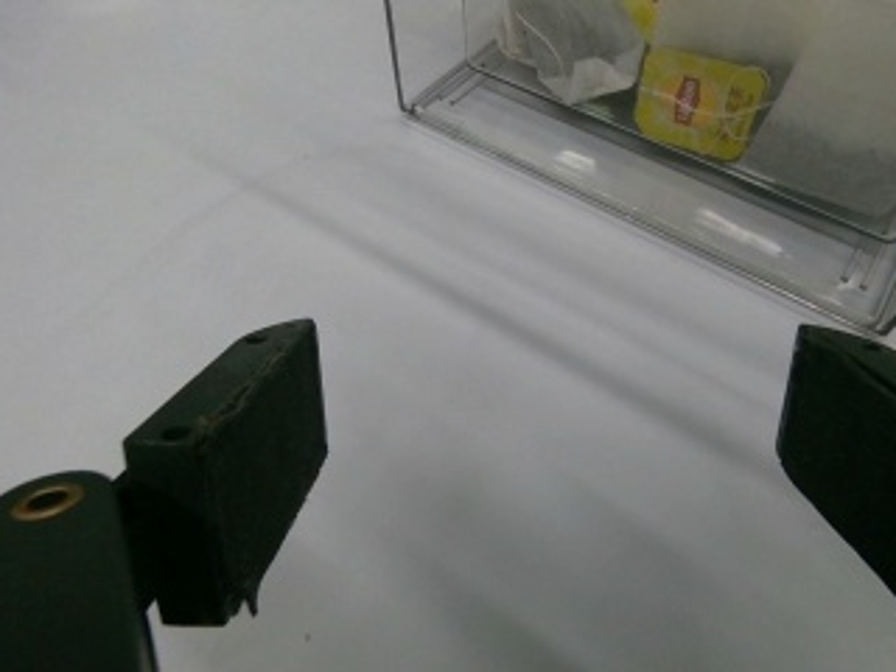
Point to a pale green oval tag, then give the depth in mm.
no pale green oval tag in this image
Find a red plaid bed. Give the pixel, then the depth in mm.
no red plaid bed in view
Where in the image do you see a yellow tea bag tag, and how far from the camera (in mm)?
(704, 96), 162 millimeters
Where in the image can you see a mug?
mug not visible
